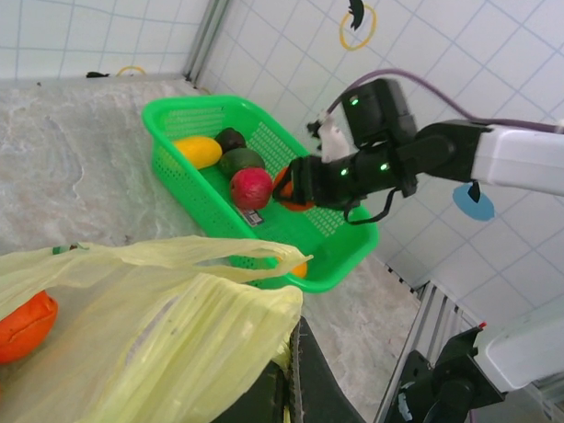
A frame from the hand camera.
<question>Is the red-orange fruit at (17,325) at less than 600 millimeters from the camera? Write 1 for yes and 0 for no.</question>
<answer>1</answer>
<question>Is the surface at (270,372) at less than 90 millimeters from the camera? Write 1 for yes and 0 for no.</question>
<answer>1</answer>
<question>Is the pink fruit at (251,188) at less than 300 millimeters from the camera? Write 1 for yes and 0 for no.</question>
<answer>0</answer>
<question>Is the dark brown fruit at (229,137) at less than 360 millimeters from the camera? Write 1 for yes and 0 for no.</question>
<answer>0</answer>
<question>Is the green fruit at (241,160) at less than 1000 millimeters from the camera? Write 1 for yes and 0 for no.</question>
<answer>1</answer>
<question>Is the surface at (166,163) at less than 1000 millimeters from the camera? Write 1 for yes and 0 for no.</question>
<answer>1</answer>
